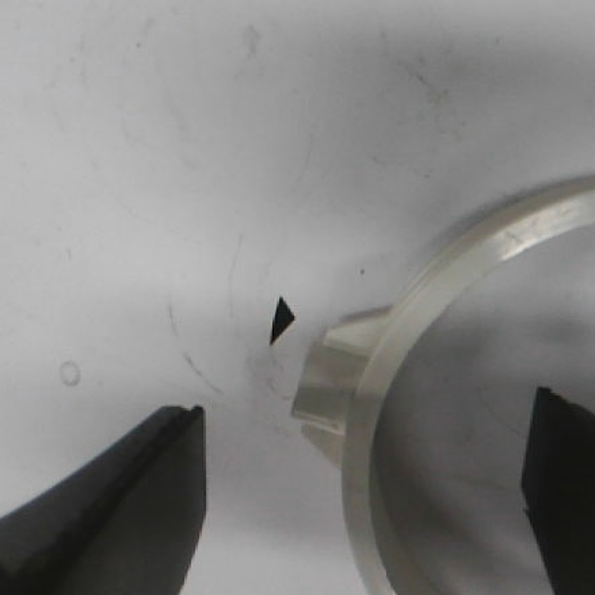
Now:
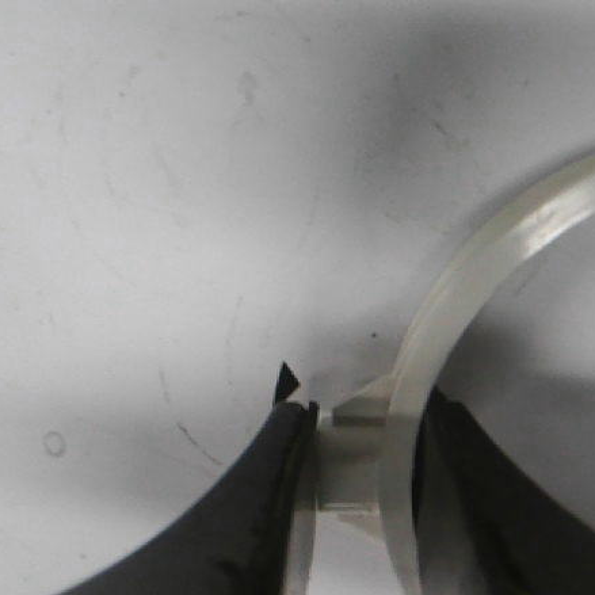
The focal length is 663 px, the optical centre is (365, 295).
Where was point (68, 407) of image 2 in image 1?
[82, 337]
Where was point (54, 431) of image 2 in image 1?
[70, 360]
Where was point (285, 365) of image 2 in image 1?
[282, 300]
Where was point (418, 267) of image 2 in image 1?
[402, 208]
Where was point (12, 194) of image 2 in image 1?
[37, 139]
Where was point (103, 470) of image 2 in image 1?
[114, 397]
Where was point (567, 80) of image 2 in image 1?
[536, 37]
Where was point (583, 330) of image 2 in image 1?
[551, 266]
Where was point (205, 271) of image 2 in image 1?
[209, 211]
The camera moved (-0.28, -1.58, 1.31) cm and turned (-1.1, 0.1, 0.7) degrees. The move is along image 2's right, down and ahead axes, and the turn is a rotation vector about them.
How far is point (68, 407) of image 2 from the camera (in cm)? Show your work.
In image 1: (82, 337)
Lens distortion: small
Without the rotation = (82, 337) rotated by (1.1, -0.1, -0.7) degrees = (81, 328)
Disparity in y = 328 − 407 = -79 px
Pixels from centre = 328 − 295 = 33 px
Depth = (focal length × move down − pixels from centre × move ahead) ÷ disparity = (663 × (-1.58) − 33 × 1.31) ÷ (-79) = (-1047.54 − 43.23) ÷ (-79) = -1090.77 ÷ (-79) = 13.8 cm
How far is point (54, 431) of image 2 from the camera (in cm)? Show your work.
In image 1: (70, 360)
Lens distortion: small
Without the rotation = (70, 360) rotated by (1.1, -0.1, -0.7) degrees = (70, 351)
Disparity in y = 351 − 431 = -80 px
Pixels from centre = 351 − 295 = 56 px
Depth = (focal length × move down − pixels from centre × move ahead) ÷ disparity = (663 × (-1.58) − 56 × 1.31) ÷ (-80) = (-1047.54 − 73.36) ÷ (-80) = -1120.9 ÷ (-80) = 14.0 cm
